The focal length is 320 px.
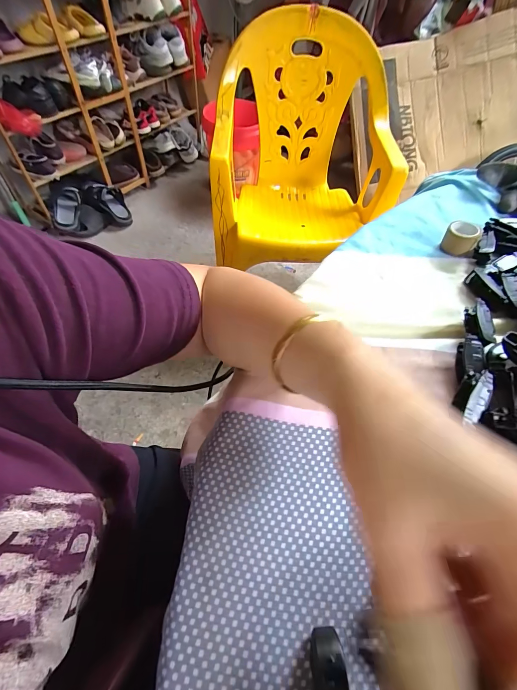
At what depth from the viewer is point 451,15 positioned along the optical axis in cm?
173.9

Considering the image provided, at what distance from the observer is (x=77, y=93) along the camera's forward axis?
1414mm

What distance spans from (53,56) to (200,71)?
86.8 centimetres

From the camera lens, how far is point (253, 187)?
1.226m

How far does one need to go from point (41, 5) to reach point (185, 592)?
188.7 centimetres

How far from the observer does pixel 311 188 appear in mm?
1230

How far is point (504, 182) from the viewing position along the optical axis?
42.8 cm

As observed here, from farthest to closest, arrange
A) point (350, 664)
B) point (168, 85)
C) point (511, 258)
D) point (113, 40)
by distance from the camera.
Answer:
point (168, 85)
point (113, 40)
point (511, 258)
point (350, 664)

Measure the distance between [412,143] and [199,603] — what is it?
2.034 metres

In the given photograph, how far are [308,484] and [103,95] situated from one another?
1.835m

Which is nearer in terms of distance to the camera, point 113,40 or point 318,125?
point 318,125

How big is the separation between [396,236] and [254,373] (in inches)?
10.12

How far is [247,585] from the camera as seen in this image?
0.643ft

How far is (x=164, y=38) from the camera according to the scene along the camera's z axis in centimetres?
166.4

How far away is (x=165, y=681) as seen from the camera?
0.173m

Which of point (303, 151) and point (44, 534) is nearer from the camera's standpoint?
point (44, 534)

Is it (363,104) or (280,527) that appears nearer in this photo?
(280,527)

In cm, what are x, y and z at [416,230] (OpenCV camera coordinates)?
(19.4, -14.1, 39.6)

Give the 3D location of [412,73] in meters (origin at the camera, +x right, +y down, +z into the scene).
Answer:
(0.779, -1.377, 1.634)

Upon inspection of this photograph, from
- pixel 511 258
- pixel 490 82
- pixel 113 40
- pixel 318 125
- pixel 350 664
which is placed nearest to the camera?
pixel 350 664

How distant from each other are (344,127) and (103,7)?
57.47 inches

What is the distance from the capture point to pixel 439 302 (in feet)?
1.071

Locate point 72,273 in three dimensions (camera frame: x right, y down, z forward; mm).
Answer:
(-111, -43, 193)
